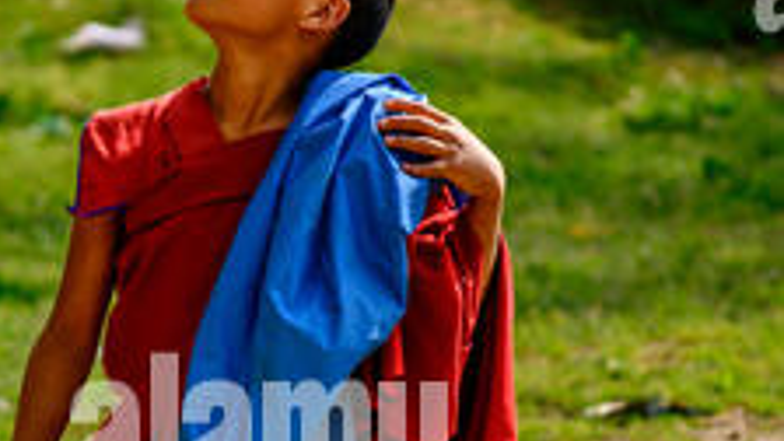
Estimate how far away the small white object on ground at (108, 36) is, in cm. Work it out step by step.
Edges: (62, 40), (146, 38)
True size ≈ 36.6 cm
Size in the image = √((146 - 62)² + (40 - 38)²) = 84 px
Focal length ≈ 5410 px
Distance from the camera = focal length × true size / size in the image = 5410 × 36.6 / 84 = 2357.2 cm
